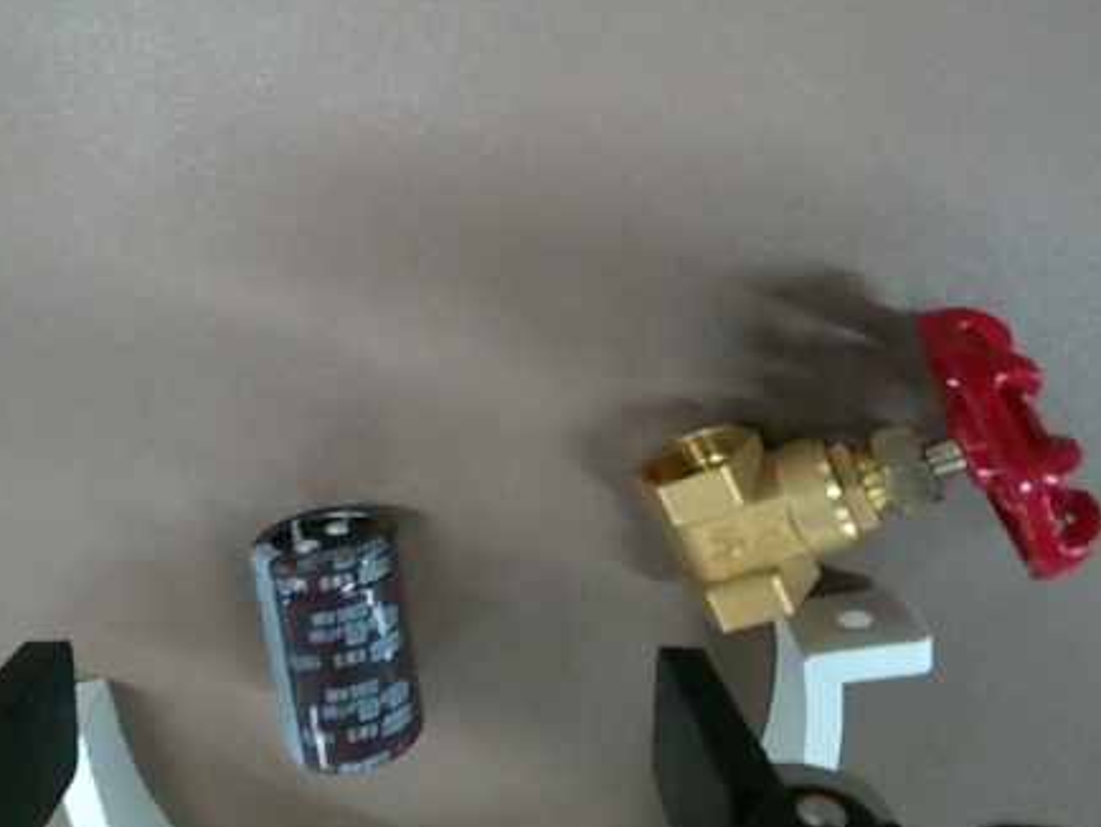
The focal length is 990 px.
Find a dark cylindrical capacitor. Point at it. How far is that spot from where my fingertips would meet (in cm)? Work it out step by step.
Where the fingertips would meet: pixel (365, 699), depth ≈ 16.4 cm
Dark cylindrical capacitor: pixel (325, 564), depth ≈ 18.9 cm
Forward = object depth - fingertip depth = 18.9 - 16.4 = 2.5 cm
Right of the fingertips ≈ -0.9 cm
Down from the fingertips ≈ -1.7 cm
Distance = √(forward² + right² + down²) = √(2.5² + (-0.9)² + (-1.7)²) = 3.2 cm
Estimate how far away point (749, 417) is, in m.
0.207
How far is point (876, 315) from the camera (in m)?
0.202
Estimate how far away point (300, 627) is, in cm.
19.1
